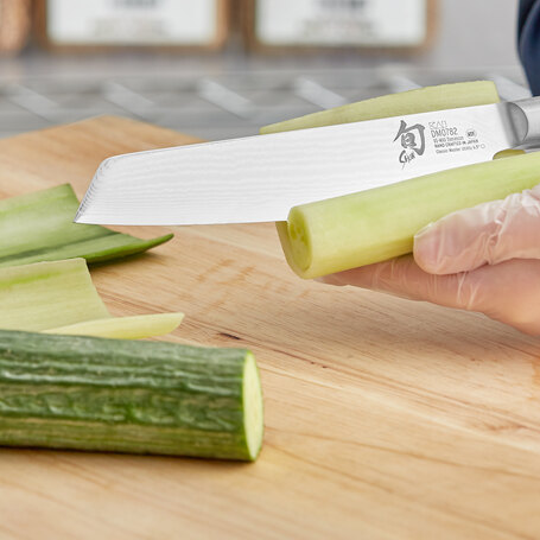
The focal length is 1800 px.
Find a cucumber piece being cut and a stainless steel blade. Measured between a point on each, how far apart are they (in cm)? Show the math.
Cucumber piece being cut: pixel (398, 214), depth ≈ 68.0 cm
Stainless steel blade: pixel (286, 167), depth ≈ 69.7 cm
Difference across the image ≈ 4.6 cm
Depth difference = 69.7 − 68.0 = 1.7 cm
Distance = √(difference across the image² + depth difference²) = √(4.6² + 1.7²) = 4.9 cm
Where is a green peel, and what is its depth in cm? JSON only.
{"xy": [395, 105], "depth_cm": 72.3}
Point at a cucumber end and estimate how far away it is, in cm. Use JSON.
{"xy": [253, 407], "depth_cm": 61.7}
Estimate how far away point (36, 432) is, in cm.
61.7
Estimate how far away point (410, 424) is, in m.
0.64
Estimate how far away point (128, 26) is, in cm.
105.8
